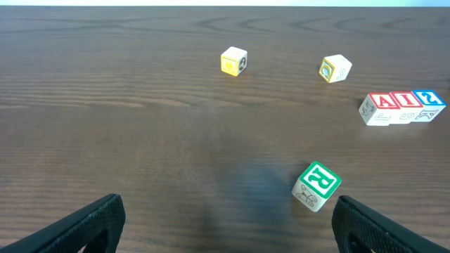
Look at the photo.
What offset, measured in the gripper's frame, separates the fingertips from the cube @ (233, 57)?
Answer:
1.0 centimeters right / 1.6 centimeters up / 28.1 centimeters forward
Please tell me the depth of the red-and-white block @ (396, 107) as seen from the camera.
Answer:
27.3 centimeters
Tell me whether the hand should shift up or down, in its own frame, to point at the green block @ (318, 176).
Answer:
down
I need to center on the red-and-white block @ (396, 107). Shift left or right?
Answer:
right
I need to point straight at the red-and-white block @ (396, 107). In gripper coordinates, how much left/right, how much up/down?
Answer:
20.5 centimeters right / 2.7 centimeters down
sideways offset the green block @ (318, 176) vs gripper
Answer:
8.5 centimeters right
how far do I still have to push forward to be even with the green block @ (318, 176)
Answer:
9.8 centimeters
